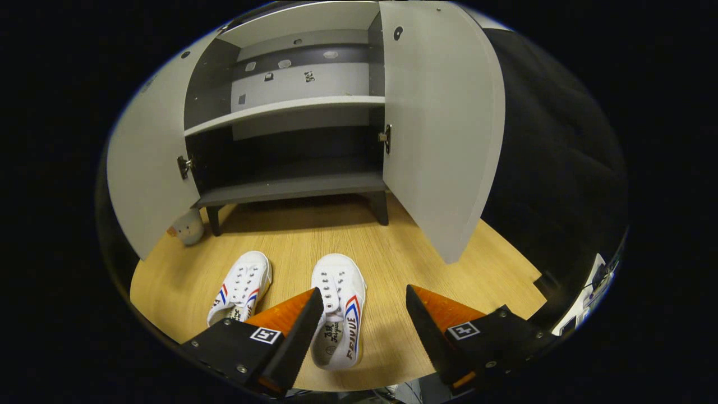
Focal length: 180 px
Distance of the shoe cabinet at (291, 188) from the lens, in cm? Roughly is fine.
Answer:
Around 34 cm
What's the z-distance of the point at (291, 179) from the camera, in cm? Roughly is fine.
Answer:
Around 39 cm
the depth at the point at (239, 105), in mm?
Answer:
Around 430 mm
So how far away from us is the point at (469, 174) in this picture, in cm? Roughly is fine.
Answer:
Around 12 cm
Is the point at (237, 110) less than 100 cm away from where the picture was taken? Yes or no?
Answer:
Yes
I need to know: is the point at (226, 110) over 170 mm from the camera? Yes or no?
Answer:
Yes
